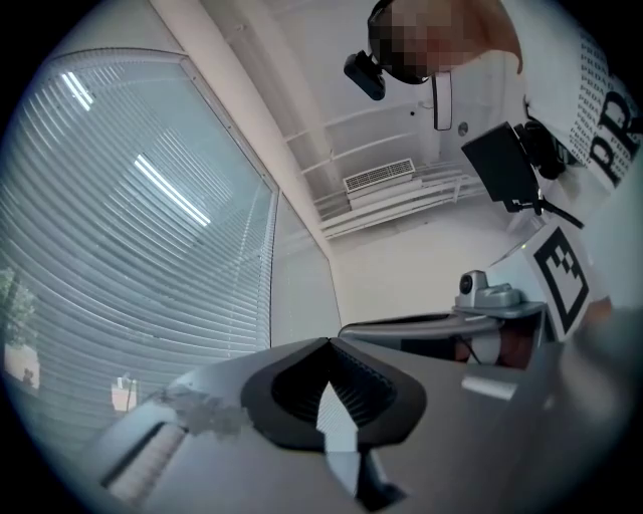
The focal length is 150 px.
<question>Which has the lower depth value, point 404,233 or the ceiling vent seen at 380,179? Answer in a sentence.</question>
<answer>In the depth comparison of point 404,233 and the ceiling vent seen at 380,179, the closer one is the ceiling vent seen at 380,179.</answer>
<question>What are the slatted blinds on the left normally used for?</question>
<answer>They are used to control how much light comes through and to give privacy.</answer>
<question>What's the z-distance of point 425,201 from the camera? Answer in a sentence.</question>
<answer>The distance from the camera to point 425,201 is 1.99 metres.</answer>
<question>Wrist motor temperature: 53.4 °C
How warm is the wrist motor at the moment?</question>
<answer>The wrist motor is at 53.4 °C.</answer>
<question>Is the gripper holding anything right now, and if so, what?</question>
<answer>It's not clear that it is holding anything; a pale, pointed piece shows at the dark opening in the foreground, but it may be part of the gripper itself.</answer>
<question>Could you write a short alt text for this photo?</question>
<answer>Fisheye view from a gripper looking up at a white room with slatted blinds, a person wearing head-mounted gear, and a black-and-white square marker.</answer>
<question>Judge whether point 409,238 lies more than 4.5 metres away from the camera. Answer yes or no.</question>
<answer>No.</answer>
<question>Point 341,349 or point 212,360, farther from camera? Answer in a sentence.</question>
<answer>Between point 341,349 and point 212,360, the more distant from the lens is point 212,360.</answer>
